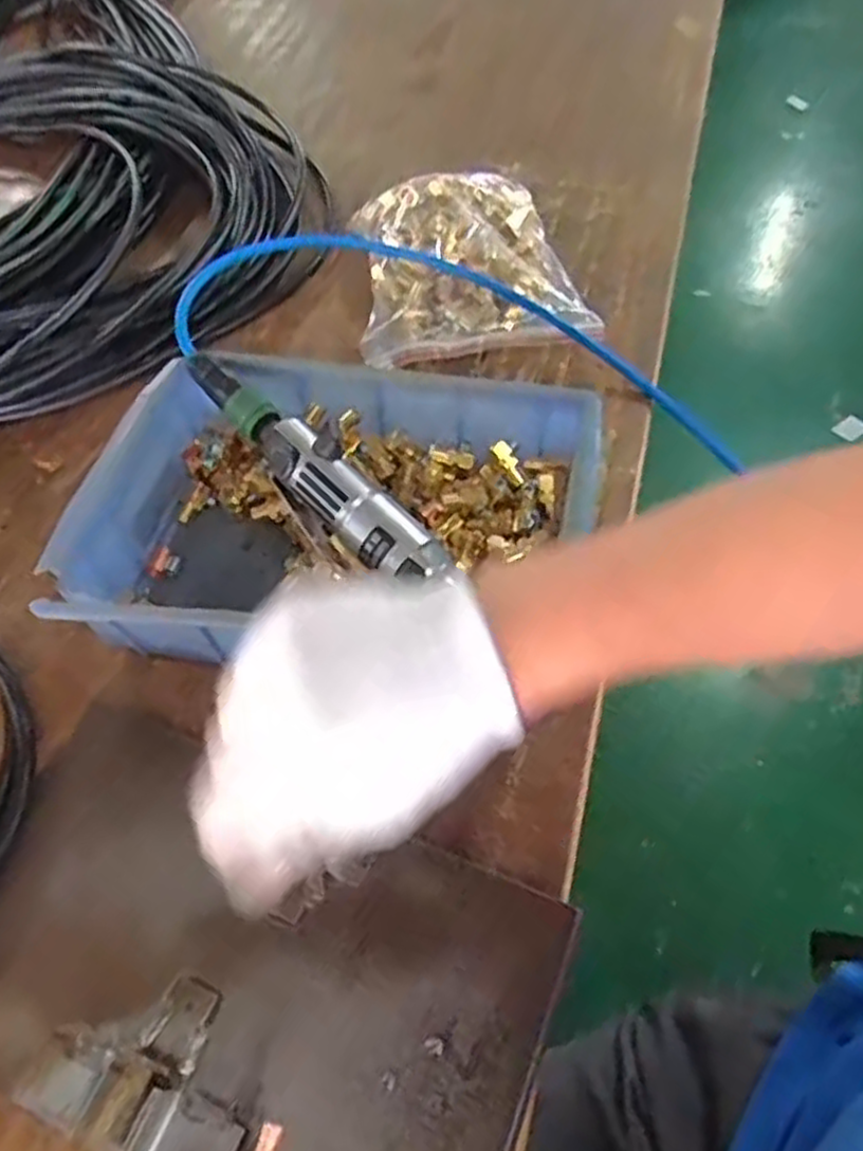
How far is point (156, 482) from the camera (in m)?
0.456
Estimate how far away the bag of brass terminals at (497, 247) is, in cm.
68.4
